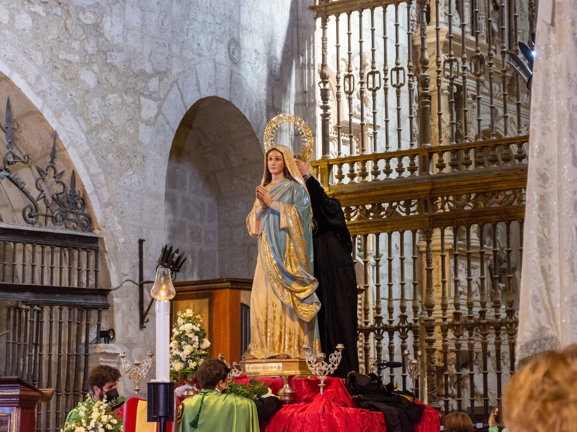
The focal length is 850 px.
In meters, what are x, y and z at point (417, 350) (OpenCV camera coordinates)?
(1.20, 1.26, 7.91)

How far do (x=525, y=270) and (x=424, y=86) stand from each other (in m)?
7.32

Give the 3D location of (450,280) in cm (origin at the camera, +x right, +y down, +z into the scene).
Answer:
(202, 80, 1055)

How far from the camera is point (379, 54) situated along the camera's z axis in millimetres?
12485

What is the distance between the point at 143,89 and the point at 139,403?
500 cm

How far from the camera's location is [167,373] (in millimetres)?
2787

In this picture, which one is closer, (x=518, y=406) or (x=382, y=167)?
(x=518, y=406)

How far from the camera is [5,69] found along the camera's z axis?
23.9 feet

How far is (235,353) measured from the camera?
7999 mm

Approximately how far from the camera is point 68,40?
311 inches

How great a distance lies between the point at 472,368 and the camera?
327 inches

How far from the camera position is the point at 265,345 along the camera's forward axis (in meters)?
6.35

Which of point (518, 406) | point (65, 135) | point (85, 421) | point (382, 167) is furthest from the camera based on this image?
point (382, 167)

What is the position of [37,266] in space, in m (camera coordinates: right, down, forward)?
(-2.44, 0.49, 8.25)

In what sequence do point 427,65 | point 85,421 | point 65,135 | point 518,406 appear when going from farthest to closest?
point 427,65 > point 65,135 > point 85,421 > point 518,406

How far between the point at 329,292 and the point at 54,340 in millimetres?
2824

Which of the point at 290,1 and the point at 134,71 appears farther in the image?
the point at 290,1

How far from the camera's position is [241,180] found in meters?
10.7

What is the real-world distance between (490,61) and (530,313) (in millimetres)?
7176

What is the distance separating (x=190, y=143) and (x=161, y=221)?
1.97 m

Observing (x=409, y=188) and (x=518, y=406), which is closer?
(x=518, y=406)

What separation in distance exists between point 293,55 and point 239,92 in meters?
1.18

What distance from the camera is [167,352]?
274 cm
